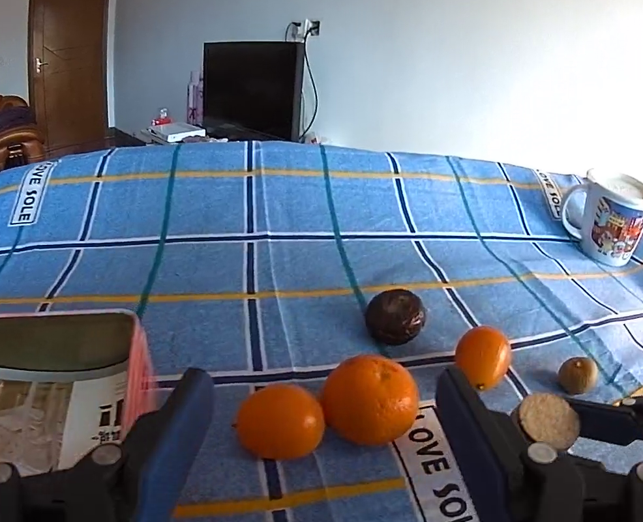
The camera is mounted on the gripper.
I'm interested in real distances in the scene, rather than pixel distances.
The spot at (601, 202) from the spot at (264, 199), distance?
Straight line: 0.370 m.

I need to know which of the spot at (576, 448) and the spot at (264, 199) is farther from the camera.
The spot at (264, 199) is farther.

What's the distance between the spot at (212, 518) and the spot at (581, 267)?
Roughly 0.421 m.

